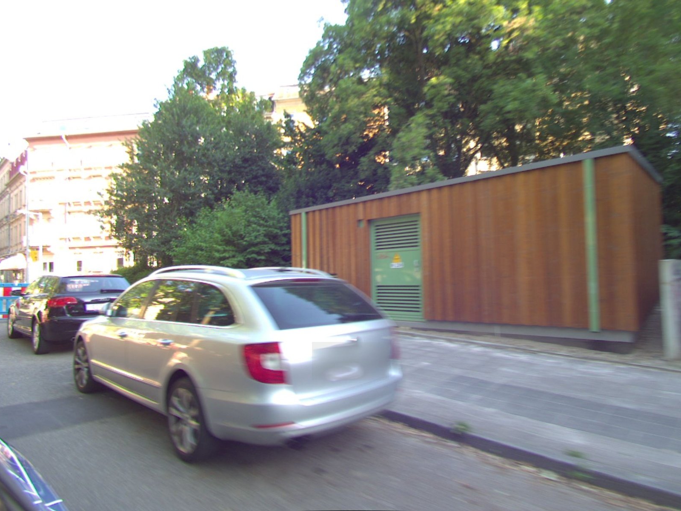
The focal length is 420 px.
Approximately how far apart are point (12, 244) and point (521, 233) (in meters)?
58.7

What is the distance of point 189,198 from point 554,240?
16286 millimetres

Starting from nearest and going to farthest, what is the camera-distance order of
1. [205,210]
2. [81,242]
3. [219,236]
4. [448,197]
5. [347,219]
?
[448,197] < [347,219] < [219,236] < [205,210] < [81,242]

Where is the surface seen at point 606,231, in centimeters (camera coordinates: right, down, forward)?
(409, -36, 637)

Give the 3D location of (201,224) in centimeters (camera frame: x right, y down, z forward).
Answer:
(-519, -114, 1610)

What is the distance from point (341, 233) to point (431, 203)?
261 cm

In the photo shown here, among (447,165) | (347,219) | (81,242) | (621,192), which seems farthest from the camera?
(81,242)

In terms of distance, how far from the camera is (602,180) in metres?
6.44

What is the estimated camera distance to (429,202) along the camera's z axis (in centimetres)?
864

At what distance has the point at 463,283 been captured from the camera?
26.4 feet

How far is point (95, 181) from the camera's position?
43.0m

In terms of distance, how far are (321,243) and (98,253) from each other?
129ft

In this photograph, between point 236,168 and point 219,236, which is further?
point 236,168

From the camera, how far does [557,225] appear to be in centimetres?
688

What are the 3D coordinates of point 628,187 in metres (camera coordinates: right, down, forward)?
(4.31, -0.99, 6.19)

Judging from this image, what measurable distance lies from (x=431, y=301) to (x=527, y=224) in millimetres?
2365

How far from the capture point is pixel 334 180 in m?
16.2

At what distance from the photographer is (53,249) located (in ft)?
140

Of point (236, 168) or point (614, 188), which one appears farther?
point (236, 168)

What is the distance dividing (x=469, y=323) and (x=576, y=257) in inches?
88.8

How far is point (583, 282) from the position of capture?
6.62 metres

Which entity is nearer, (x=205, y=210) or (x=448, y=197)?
(x=448, y=197)

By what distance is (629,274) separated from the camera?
20.3ft
